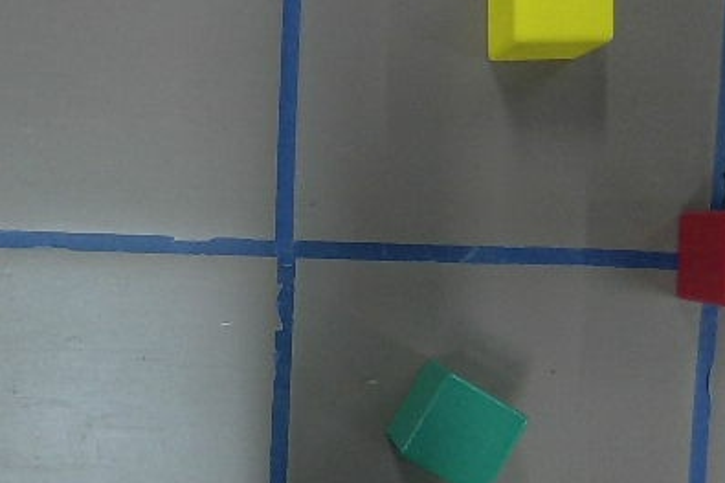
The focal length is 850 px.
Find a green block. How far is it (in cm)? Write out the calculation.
Pixel: (450, 428)
Opposite edges: (405, 402), (506, 458)
Size in pixels = √((506 - 405)² + (458 - 402)²) = 115 px
True size ≈ 5.9 cm
Depth = focal length · true size / size in pixels = 850 · 5.9 / 115 = 43.6 cm
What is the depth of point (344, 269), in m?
0.477
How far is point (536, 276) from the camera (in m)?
0.477
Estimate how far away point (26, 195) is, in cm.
47.4
